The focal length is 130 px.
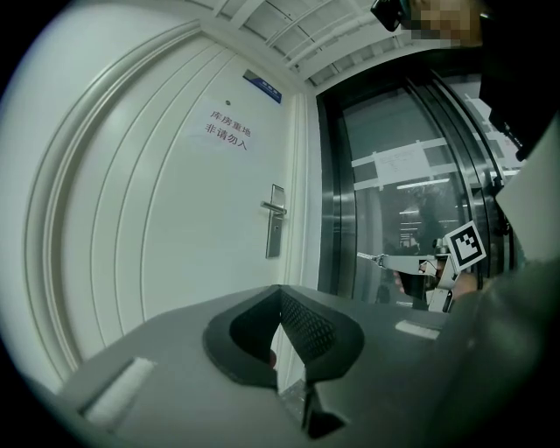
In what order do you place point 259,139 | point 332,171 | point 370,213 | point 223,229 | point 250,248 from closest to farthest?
point 223,229
point 250,248
point 259,139
point 370,213
point 332,171

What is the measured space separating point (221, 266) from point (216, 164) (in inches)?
14.47

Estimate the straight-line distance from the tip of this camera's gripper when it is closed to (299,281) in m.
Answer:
0.538

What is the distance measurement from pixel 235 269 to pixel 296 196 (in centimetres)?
43.1

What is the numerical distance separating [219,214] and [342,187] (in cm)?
80.2

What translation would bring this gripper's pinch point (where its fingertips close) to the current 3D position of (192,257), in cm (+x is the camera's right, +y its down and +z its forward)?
(-28.6, 6.5, 24.9)

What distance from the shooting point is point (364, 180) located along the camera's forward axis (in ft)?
2.504

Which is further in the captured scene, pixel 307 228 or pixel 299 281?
pixel 307 228

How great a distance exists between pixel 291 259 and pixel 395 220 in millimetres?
616

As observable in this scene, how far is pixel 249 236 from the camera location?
501 millimetres

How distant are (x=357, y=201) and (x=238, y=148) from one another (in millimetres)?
752

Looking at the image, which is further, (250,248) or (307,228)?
(307,228)

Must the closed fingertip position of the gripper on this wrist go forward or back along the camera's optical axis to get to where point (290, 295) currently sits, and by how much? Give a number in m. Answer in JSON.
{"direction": "back", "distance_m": 0.022}

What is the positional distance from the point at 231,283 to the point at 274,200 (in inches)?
15.22

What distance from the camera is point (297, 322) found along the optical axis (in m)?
0.078

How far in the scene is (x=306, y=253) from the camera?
0.656m

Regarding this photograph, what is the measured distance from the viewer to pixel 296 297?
0.280ft

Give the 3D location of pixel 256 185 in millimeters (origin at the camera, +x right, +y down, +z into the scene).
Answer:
(-102, -150, 544)

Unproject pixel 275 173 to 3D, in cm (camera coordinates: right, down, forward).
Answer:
(-2.7, -22.6, 61.6)

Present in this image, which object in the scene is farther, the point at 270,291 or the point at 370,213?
the point at 370,213

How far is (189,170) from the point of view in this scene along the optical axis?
1.214ft

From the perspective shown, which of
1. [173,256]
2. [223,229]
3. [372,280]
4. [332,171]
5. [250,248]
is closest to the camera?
[173,256]

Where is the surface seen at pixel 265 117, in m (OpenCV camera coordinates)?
(-0.082, -0.556, 0.605)

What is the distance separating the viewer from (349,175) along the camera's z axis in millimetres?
835

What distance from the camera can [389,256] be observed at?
20.8 cm

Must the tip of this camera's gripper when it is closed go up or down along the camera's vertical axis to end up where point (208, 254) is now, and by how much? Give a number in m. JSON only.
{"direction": "down", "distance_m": 0.059}

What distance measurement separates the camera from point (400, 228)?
1.877 ft
